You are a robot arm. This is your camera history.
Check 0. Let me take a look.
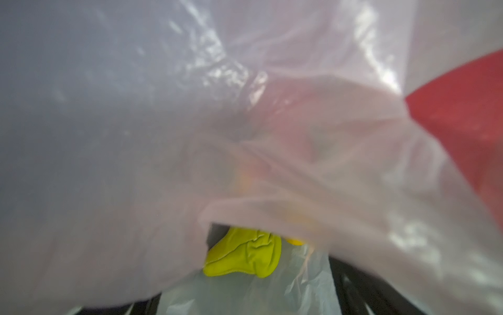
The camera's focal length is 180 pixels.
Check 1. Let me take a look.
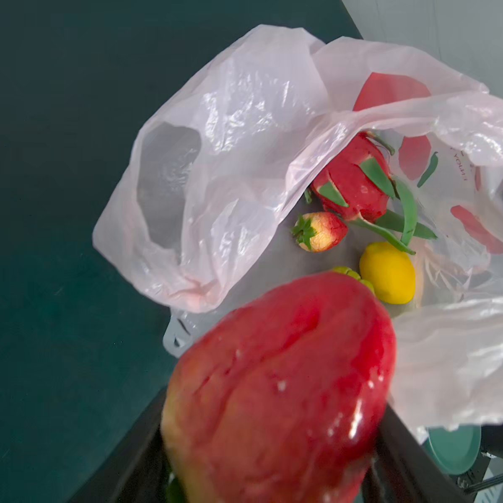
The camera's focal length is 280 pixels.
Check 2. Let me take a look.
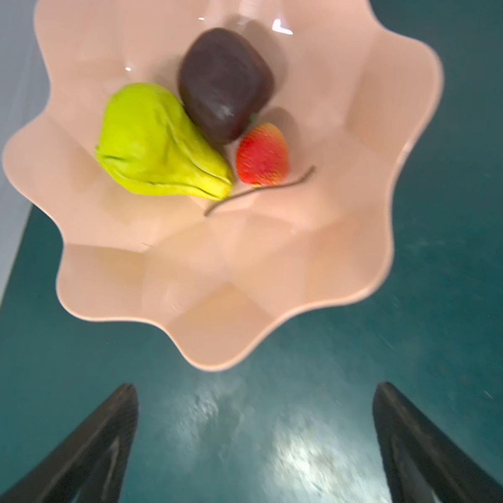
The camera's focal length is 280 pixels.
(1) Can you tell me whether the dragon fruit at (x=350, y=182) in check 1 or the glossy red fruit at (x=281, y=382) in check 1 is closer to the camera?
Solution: glossy red fruit
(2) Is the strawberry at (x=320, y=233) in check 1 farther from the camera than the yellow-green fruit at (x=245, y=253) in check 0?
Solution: Yes
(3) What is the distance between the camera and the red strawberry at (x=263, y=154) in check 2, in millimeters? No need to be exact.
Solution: 181
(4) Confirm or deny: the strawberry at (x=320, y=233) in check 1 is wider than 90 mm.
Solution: No
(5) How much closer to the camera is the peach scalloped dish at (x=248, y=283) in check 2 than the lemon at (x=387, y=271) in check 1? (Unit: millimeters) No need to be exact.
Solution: 163
